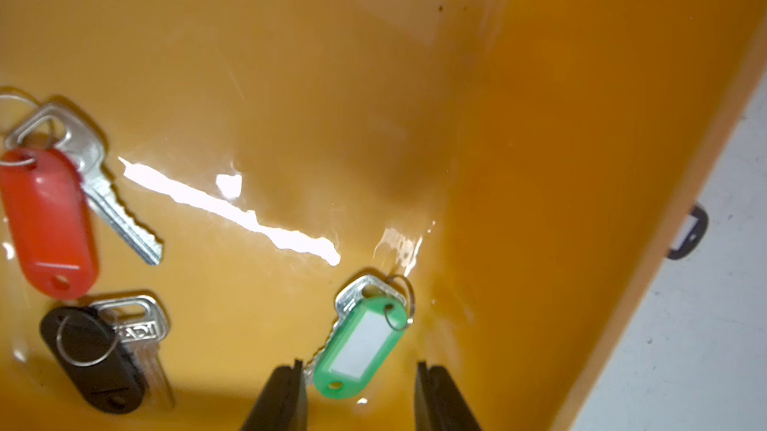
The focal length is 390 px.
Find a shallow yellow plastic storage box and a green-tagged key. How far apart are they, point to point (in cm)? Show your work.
Shallow yellow plastic storage box: pixel (453, 29), depth ≈ 11.4 cm
Green-tagged key: pixel (373, 319), depth ≈ 14.5 cm
Gap in the image plane ≈ 9.4 cm
Depth gap = 14.5 - 11.4 = 3.1 cm
Total distance = √(gap in the image plane² + depth gap²) = √(9.4² + 3.1²) = 9.9 cm
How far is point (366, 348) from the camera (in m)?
0.150
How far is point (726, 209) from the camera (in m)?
0.155
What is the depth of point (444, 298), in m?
0.134
